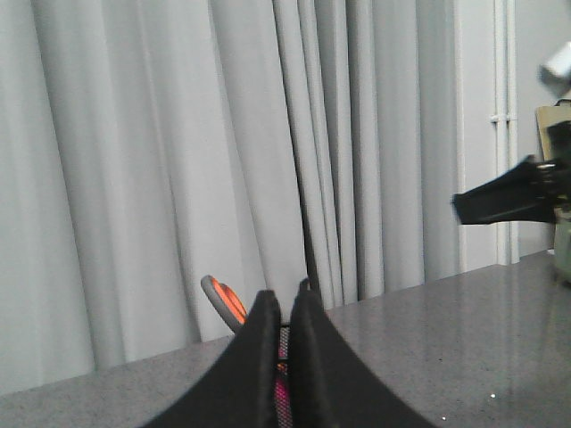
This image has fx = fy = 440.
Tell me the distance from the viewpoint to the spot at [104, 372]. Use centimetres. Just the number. 61.1
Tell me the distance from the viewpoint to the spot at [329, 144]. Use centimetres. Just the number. 82.0
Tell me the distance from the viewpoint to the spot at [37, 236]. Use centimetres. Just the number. 55.8
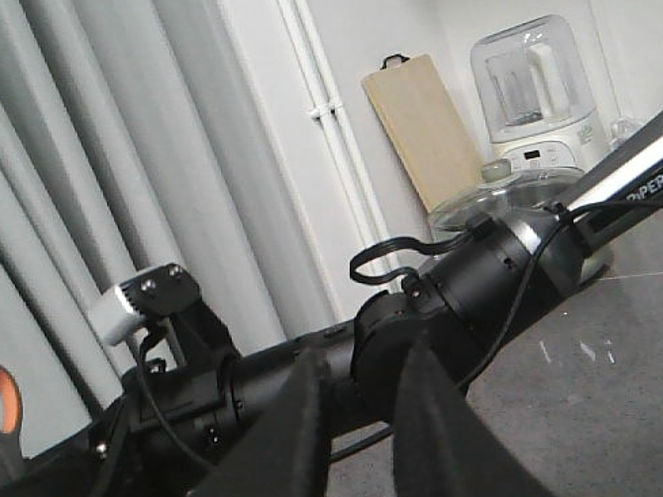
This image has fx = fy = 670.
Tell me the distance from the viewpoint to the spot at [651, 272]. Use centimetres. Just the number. 89.3
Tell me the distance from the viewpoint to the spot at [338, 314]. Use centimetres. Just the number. 106.2
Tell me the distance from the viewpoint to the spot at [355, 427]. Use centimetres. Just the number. 33.9
